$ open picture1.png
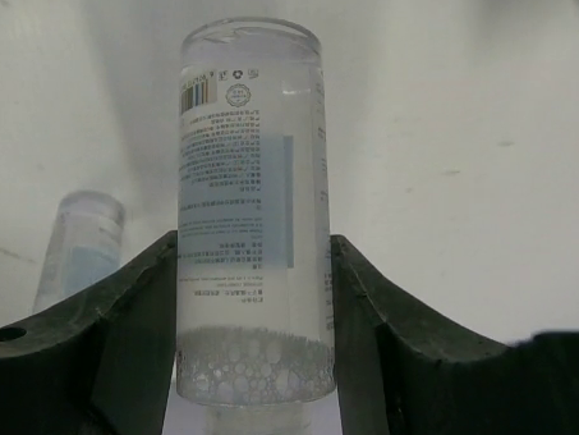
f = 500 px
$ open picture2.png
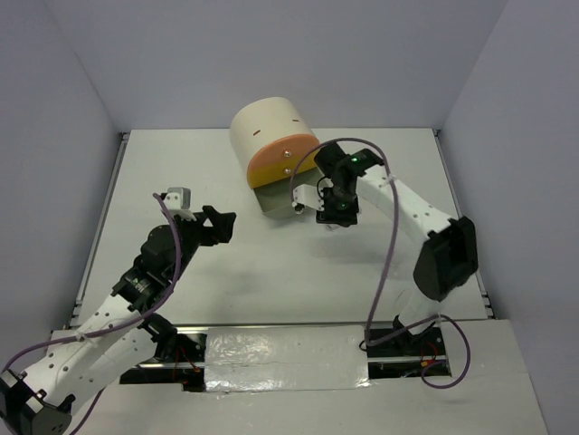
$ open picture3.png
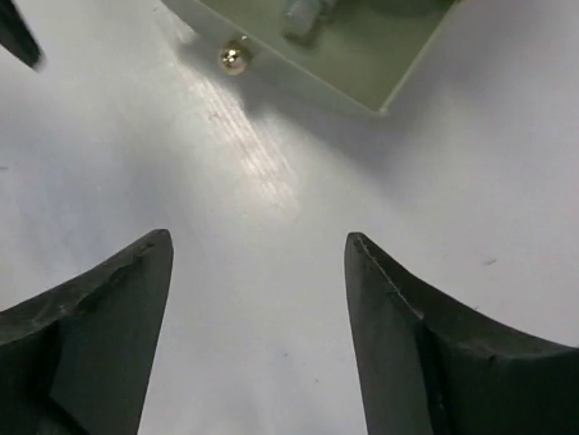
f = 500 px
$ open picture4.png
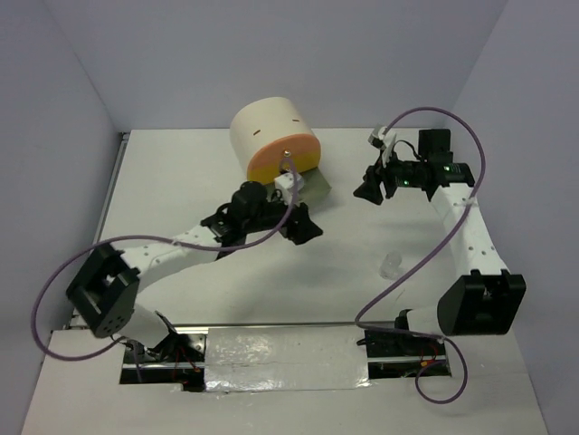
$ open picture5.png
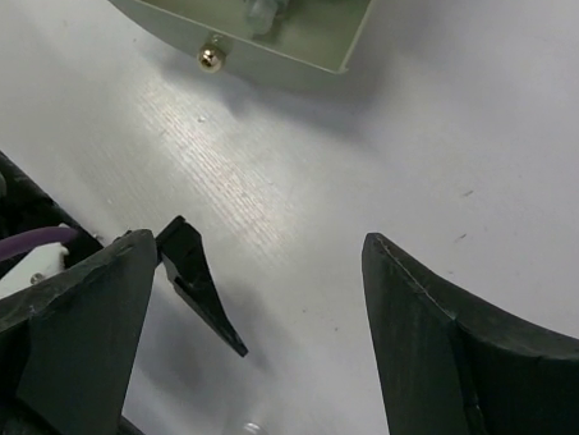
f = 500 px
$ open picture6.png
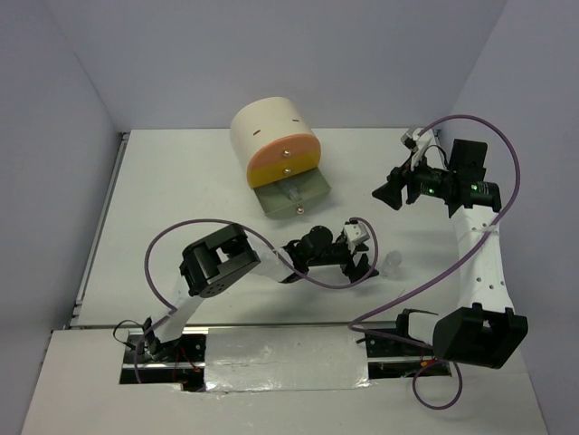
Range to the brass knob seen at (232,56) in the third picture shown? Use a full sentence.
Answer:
The distance between the camera and the brass knob seen at (232,56) in the third picture shown comes out to 0.332 meters.
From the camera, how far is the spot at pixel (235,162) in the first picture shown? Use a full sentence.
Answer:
The camera sees the spot at pixel (235,162) in the first picture shown at a depth of 0.117 meters.
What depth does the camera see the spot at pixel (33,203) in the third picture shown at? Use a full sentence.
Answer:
The depth of the spot at pixel (33,203) in the third picture shown is 0.390 meters.
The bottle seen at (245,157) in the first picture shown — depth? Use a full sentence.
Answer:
The bottle seen at (245,157) in the first picture shown has a depth from the camera of 0.117 meters.
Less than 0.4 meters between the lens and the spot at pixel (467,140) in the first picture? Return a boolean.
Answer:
True
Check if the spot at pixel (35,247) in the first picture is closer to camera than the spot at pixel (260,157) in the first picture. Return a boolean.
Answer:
False
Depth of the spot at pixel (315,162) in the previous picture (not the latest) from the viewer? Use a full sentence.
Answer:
The distance between the camera and the spot at pixel (315,162) in the previous picture (not the latest) comes out to 0.425 meters.
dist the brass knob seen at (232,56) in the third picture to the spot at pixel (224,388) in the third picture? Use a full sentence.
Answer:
The spot at pixel (224,388) in the third picture lies at a distance from the brass knob seen at (232,56) in the third picture of about 0.234 meters.
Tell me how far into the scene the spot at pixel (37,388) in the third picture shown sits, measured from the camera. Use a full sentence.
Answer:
The camera sees the spot at pixel (37,388) in the third picture shown at a depth of 0.070 meters.
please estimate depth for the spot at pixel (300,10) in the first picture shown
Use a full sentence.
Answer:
The spot at pixel (300,10) in the first picture shown is at a depth of 0.230 meters.
